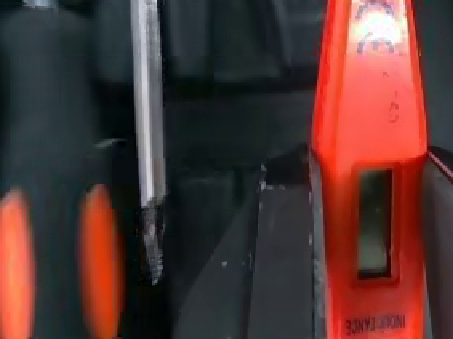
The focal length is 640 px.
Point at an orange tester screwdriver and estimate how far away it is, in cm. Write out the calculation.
Location: (368, 109)
Edge pixels: (314, 119), (424, 119)
Span in pixels = 424 - 314 = 110 px
Physical span ≈ 1.6 cm
Distance from the camera = focal length × physical span / span in pixels = 640 × 1.6 / 110 = 9.3 cm
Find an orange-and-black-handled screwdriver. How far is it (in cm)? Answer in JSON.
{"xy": [55, 285], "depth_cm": 11.7}
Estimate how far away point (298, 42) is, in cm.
13.7
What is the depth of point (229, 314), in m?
0.063
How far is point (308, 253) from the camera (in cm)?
6.8
